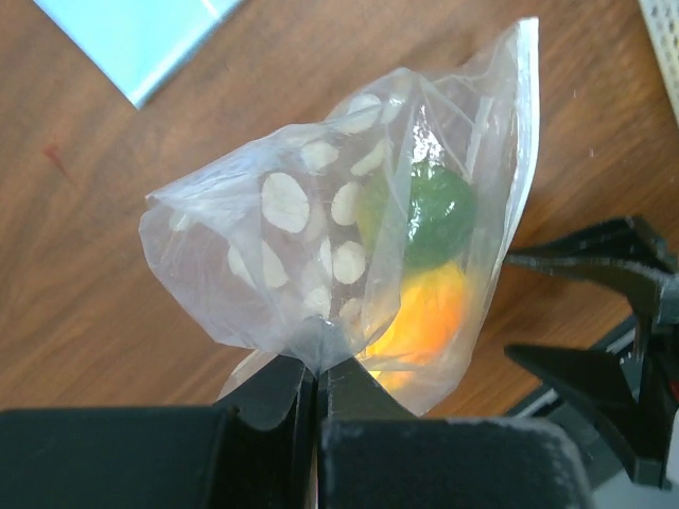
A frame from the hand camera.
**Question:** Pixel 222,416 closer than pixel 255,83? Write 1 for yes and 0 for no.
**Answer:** 1

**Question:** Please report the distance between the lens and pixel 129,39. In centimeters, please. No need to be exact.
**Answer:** 23

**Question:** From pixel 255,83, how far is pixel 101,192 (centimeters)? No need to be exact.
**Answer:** 12

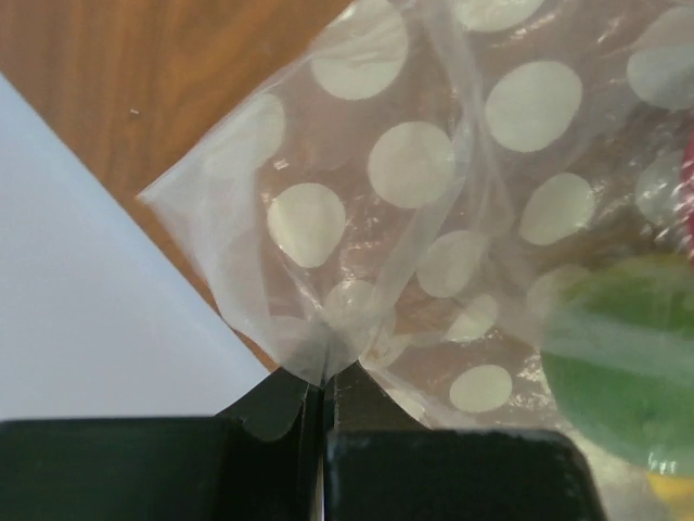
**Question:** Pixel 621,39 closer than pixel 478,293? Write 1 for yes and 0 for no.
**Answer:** 1

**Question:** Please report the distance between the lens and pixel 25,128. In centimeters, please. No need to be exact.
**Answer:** 33

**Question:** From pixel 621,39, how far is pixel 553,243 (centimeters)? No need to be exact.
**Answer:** 8

